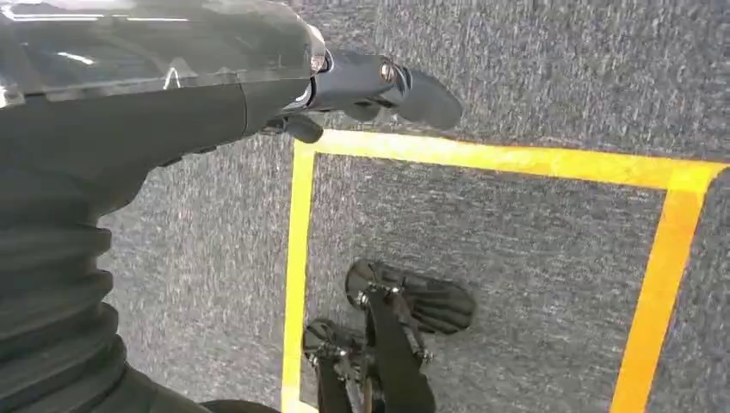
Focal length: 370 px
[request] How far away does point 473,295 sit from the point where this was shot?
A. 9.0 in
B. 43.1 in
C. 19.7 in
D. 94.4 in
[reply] A
